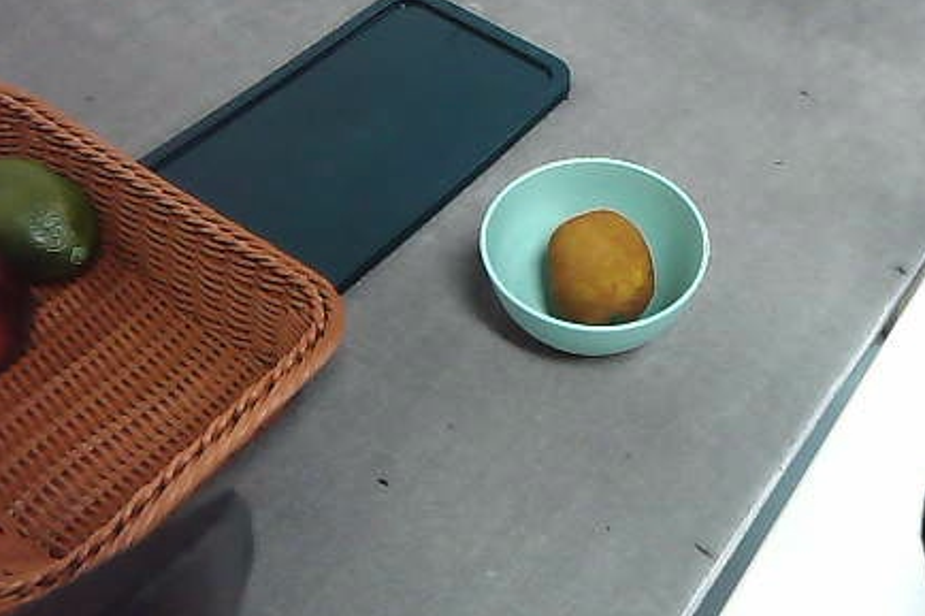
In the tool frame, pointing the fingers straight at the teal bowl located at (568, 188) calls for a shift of 0.015 meters to the left and 0.072 meters down.
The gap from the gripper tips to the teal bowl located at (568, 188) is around 0.433 meters.
